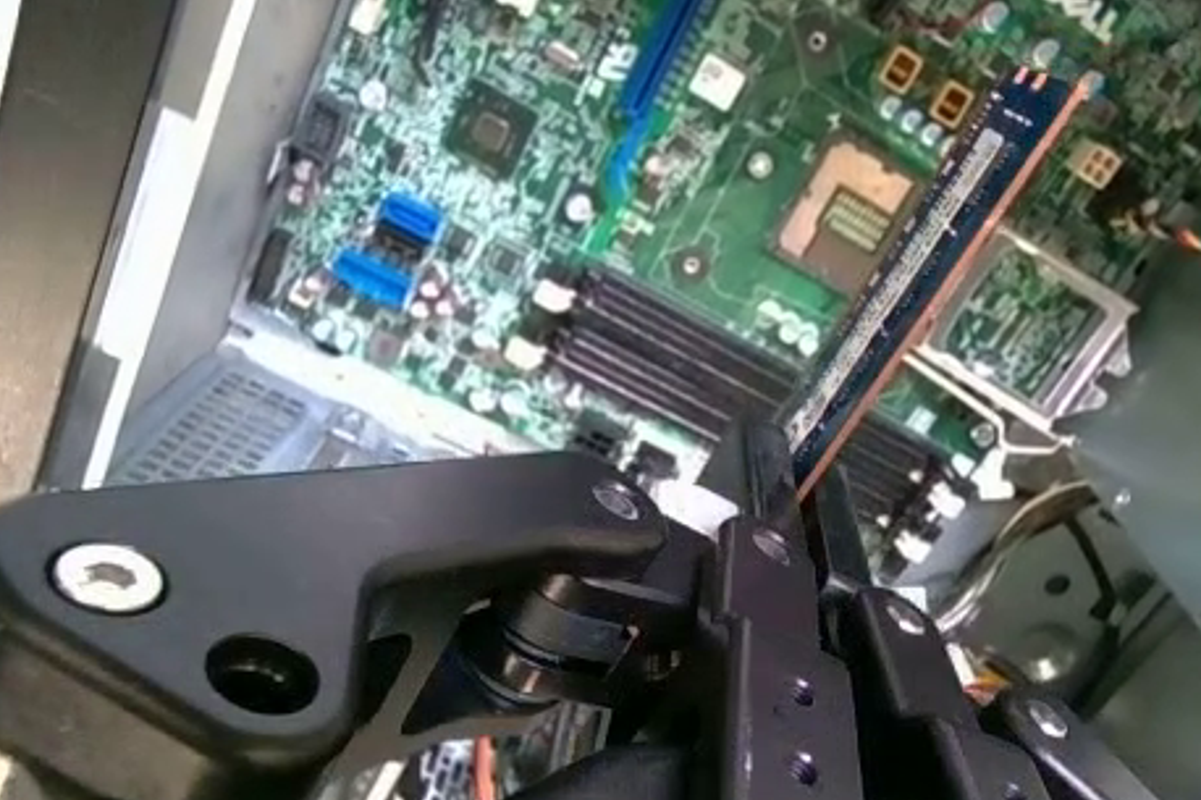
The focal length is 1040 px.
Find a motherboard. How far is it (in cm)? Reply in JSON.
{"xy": [612, 145], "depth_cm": 31.1}
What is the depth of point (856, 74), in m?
0.306
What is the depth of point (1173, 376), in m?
0.306
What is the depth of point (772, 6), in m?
0.296
